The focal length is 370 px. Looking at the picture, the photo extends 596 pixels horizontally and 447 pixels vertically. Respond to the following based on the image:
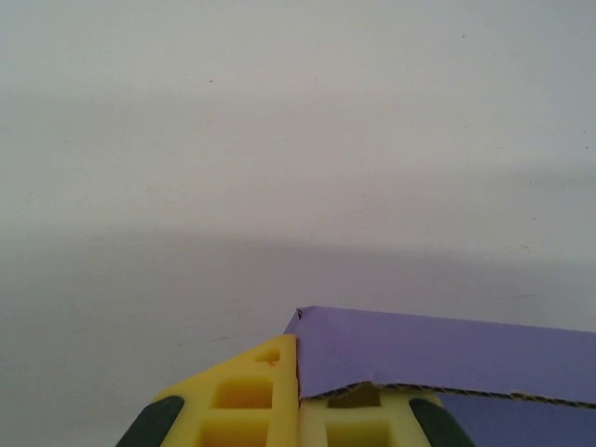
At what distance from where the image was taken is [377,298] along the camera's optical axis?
208 millimetres

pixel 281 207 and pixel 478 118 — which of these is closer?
pixel 281 207

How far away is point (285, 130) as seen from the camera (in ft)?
0.79

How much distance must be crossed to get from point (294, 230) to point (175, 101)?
0.372 feet

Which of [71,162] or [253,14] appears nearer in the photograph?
[71,162]

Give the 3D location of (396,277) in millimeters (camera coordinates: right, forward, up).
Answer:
(60, 215, -31)

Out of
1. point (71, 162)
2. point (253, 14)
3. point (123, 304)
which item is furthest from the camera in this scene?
point (253, 14)

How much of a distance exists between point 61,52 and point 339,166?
0.630 feet

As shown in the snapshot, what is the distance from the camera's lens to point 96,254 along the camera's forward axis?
18.8 centimetres

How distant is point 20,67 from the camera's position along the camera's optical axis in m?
0.22

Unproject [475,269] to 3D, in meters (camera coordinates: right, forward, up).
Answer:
(0.113, 0.227, -0.029)

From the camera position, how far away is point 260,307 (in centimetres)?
19.4

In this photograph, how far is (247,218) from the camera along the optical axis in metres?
0.21

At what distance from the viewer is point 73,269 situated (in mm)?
183

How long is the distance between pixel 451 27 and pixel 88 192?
0.32m

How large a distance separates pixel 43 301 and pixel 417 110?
0.26m

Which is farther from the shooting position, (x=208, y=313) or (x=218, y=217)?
(x=218, y=217)

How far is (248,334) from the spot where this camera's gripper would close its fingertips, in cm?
10.0

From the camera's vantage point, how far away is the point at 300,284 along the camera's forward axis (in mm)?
203

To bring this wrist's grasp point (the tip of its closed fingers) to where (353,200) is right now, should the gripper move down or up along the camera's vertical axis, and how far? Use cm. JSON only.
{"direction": "up", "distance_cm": 4.9}

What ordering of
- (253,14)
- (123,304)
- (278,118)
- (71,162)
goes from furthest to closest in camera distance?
(253,14)
(278,118)
(71,162)
(123,304)

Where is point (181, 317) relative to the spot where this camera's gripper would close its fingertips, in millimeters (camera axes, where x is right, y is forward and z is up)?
(-60, 91, -13)

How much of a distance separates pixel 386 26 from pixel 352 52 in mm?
48

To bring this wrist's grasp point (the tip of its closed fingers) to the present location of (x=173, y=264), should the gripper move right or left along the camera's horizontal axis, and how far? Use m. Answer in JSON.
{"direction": "left", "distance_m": 0.066}

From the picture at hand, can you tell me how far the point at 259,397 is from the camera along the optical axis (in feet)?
0.24

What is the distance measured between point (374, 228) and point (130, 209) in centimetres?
14.2

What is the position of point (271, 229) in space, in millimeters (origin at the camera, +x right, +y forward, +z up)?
(-14, 212, -3)
